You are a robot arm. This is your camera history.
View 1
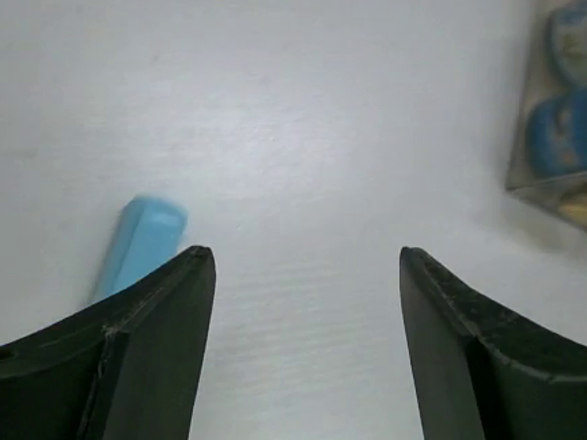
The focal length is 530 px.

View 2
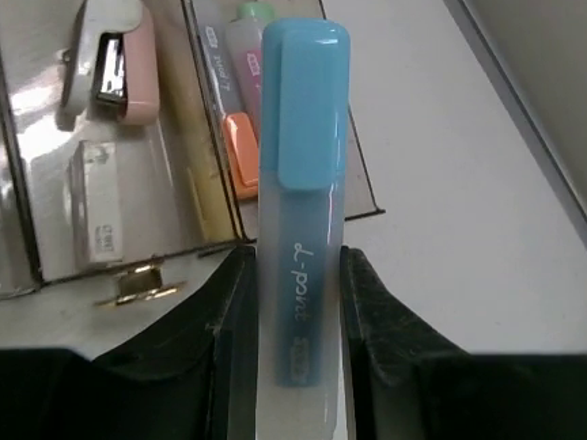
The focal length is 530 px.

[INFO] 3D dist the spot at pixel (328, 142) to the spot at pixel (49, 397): 10.1 cm.
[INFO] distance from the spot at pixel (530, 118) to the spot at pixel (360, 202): 30.2 cm.
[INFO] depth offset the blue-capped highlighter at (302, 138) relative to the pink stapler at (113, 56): -12.3 cm.
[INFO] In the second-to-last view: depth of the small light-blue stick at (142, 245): 20.8 cm.
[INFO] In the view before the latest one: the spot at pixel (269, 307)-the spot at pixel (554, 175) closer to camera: The spot at pixel (269, 307).
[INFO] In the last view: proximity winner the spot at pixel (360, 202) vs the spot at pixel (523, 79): The spot at pixel (360, 202).
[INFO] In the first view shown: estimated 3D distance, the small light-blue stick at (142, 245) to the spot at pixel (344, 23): 15.7 cm.
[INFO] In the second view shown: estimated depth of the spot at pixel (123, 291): 22.7 cm.
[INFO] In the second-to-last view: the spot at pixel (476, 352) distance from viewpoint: 7.5 cm.
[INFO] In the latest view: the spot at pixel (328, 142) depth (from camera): 13.2 cm.
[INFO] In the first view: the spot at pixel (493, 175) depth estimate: 30.8 cm.
